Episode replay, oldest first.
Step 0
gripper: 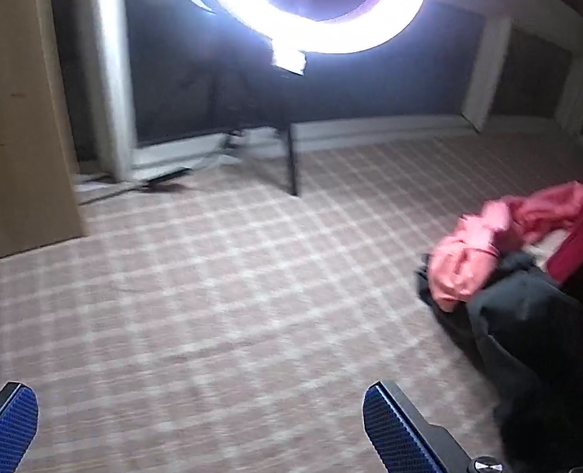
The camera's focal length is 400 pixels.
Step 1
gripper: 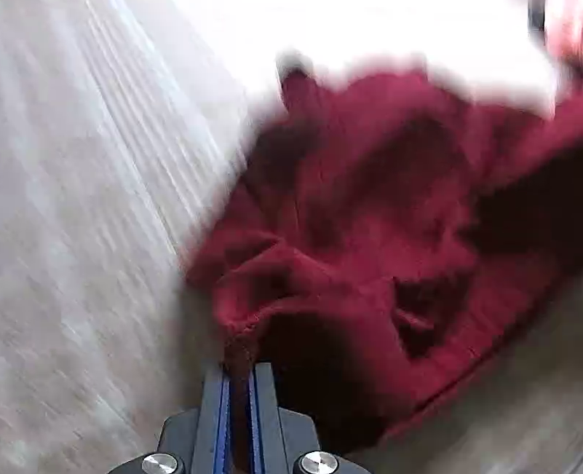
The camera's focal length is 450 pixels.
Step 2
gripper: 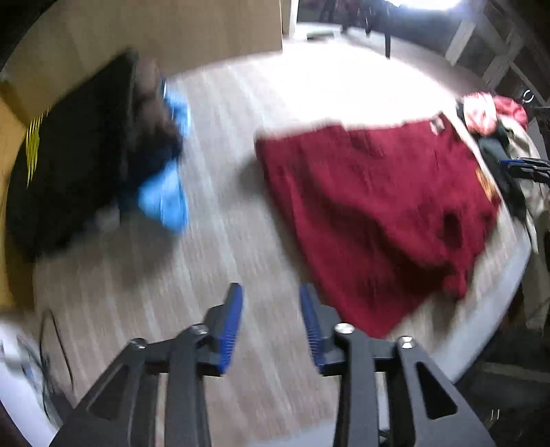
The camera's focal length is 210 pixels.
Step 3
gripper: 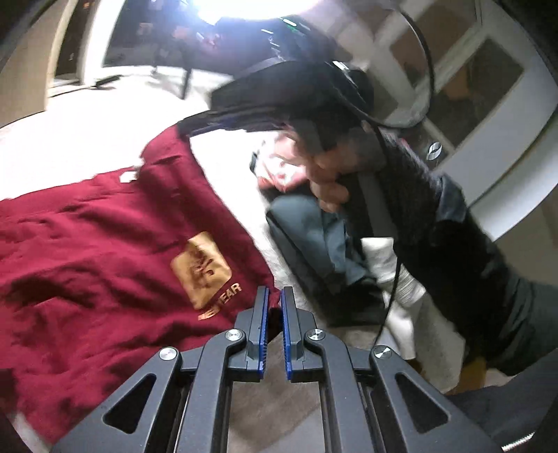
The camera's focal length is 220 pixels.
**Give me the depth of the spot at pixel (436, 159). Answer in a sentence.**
The image puts the spot at pixel (436, 159) at a depth of 1148 mm.

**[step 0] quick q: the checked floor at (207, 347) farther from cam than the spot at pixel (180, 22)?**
No

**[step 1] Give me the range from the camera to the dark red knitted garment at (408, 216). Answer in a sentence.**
The z-distance from the camera to the dark red knitted garment at (408, 216) is 180 mm.

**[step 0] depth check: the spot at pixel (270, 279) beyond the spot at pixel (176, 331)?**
Yes

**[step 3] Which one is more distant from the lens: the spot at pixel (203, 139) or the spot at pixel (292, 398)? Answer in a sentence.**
Between the spot at pixel (203, 139) and the spot at pixel (292, 398), the object deeper in the scene is the spot at pixel (203, 139).

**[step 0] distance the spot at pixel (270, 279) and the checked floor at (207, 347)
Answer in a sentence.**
Measured point to point, the spot at pixel (270, 279) and the checked floor at (207, 347) are 117 mm apart.

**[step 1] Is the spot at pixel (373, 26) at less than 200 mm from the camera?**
No

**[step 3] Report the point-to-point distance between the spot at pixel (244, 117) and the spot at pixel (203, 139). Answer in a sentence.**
The real-world distance between the spot at pixel (244, 117) and the spot at pixel (203, 139) is approximately 237 mm.

